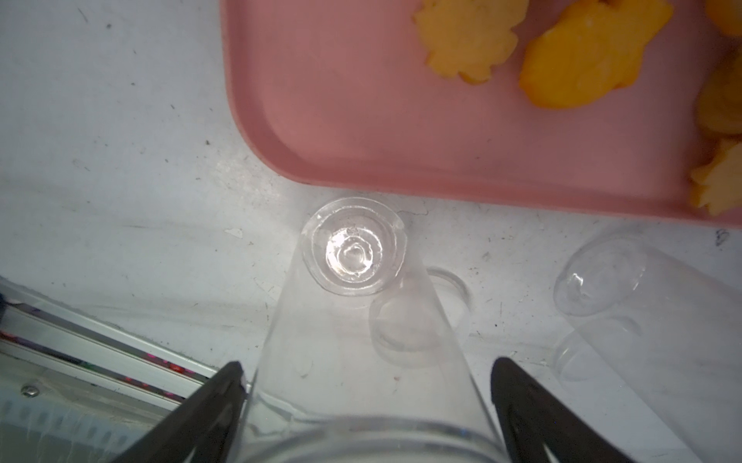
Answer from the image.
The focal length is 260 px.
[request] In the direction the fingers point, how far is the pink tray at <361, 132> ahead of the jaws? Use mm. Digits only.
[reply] 67
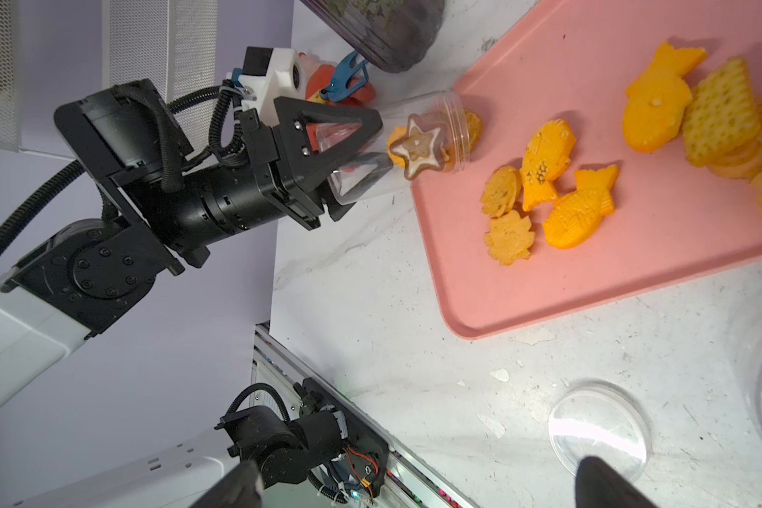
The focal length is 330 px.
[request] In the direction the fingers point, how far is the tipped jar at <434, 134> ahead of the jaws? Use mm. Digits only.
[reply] 230
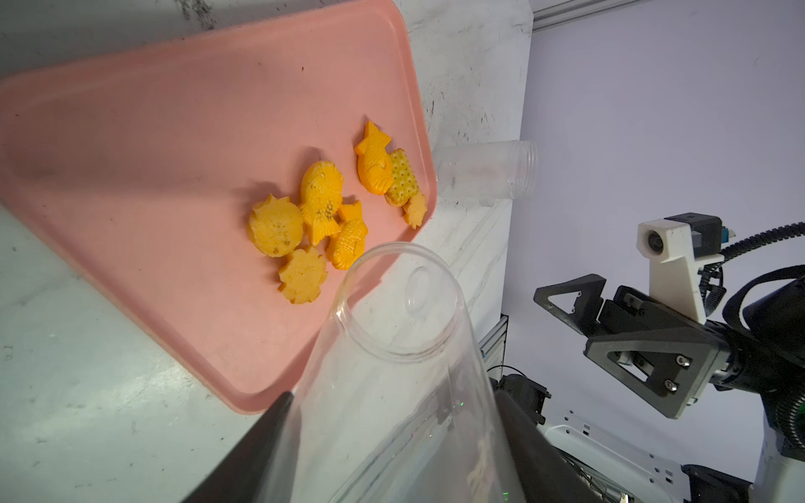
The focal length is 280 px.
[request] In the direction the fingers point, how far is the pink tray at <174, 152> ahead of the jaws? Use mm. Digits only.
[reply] 102
